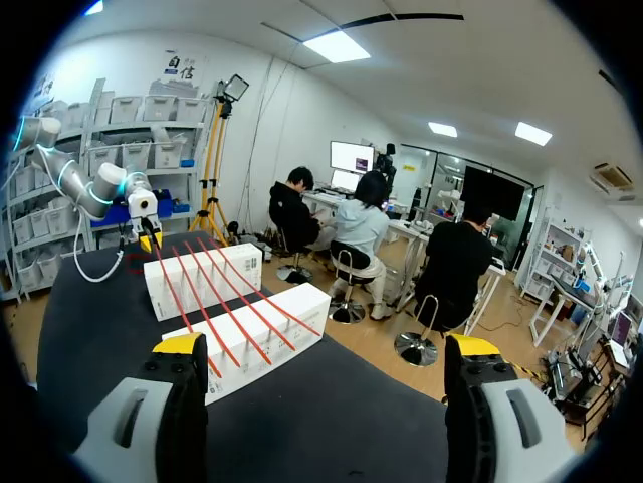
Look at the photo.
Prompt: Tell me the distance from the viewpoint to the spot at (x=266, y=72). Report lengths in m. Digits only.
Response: 2.031

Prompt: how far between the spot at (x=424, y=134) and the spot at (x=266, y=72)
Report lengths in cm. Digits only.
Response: 409.0

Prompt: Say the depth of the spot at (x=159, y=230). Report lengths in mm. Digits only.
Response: 423

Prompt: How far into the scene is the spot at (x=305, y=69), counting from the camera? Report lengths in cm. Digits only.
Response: 241.6

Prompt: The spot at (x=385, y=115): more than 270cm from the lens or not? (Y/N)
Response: Y

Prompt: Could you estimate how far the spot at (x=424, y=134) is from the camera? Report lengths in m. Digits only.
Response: 4.425

